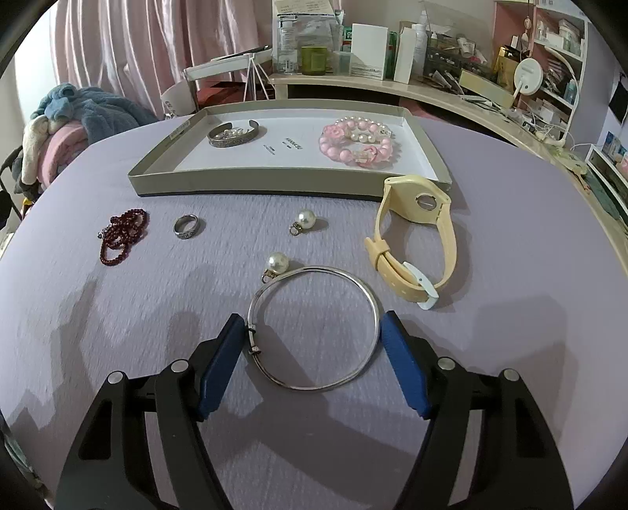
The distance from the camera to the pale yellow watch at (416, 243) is 158 mm.
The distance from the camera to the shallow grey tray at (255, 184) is 182 mm.
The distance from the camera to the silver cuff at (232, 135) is 268 mm.
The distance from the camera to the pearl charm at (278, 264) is 143 mm.
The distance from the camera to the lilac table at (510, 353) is 104 mm.
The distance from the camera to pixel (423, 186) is 139 mm.
